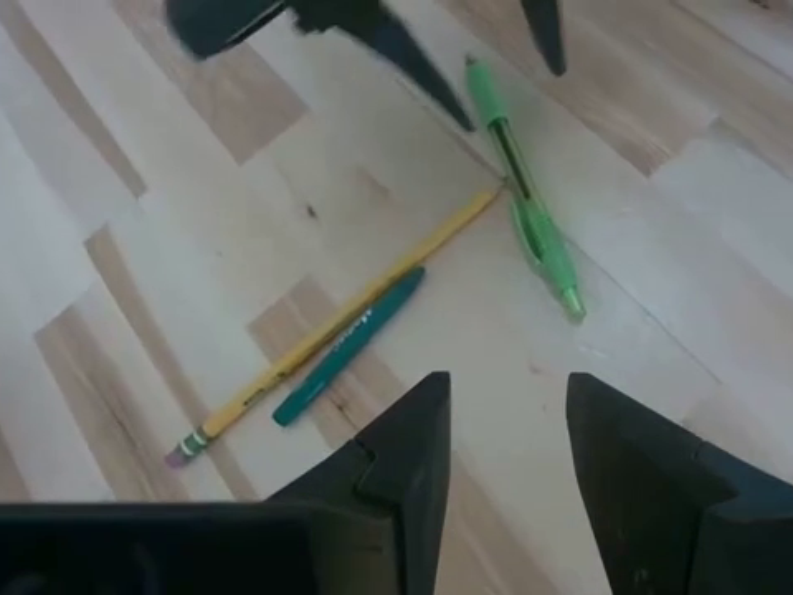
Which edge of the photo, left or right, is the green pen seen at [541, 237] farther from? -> Left
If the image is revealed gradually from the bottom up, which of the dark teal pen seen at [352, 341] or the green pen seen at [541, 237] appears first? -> The dark teal pen
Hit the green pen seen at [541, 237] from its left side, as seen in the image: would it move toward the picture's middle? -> No
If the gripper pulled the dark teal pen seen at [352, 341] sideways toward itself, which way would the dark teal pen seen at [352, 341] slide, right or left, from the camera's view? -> Right
